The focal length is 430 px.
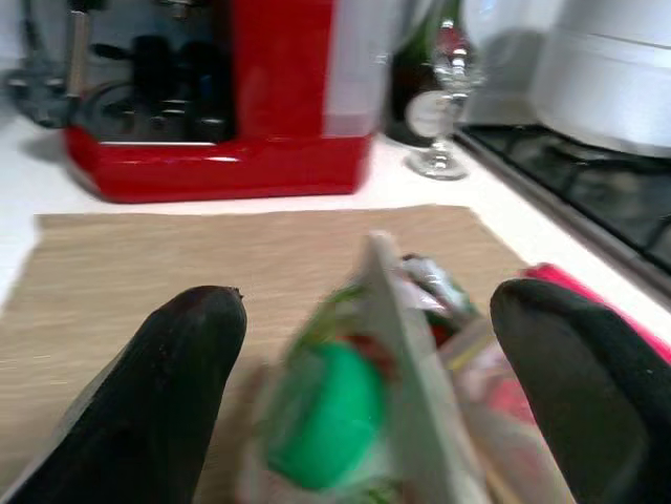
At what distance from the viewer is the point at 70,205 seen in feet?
0.972

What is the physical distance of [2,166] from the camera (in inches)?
12.78

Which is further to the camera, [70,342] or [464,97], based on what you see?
[464,97]

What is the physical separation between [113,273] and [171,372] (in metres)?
0.206

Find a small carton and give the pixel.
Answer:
(336, 411)

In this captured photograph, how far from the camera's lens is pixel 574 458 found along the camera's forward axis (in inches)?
2.94

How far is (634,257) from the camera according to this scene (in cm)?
32.3

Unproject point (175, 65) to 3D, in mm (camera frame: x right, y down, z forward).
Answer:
(-161, -181, 416)

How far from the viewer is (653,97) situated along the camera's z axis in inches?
15.22

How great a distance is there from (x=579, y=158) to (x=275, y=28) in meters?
0.339

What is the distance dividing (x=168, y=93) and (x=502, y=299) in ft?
1.263

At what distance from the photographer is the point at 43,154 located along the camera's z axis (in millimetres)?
350

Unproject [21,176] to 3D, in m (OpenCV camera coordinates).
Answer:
(-0.236, -0.054, 0.315)

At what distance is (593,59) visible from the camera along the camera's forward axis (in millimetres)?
402

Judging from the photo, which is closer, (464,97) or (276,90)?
(276,90)

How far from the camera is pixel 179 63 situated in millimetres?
416

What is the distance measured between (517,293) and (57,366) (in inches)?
7.75

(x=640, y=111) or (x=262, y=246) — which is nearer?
(x=262, y=246)
